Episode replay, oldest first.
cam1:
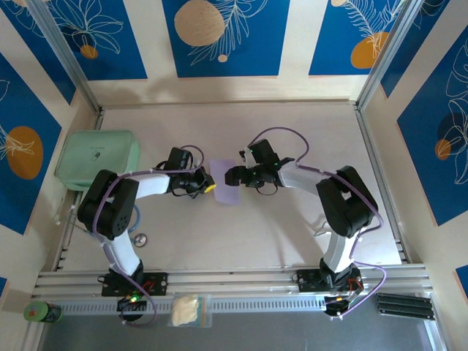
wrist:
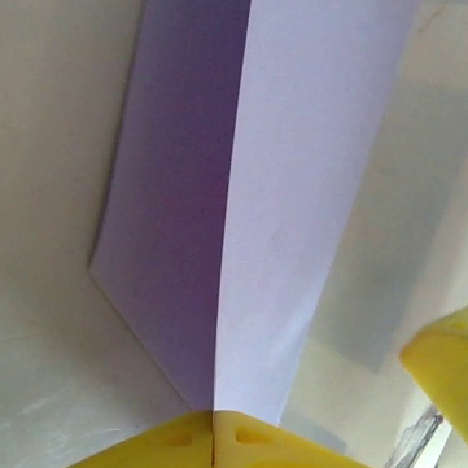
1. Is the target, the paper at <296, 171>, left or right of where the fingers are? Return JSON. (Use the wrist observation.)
{"result": "right"}
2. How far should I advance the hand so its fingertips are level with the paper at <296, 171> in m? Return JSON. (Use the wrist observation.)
{"result_m": 0.054}
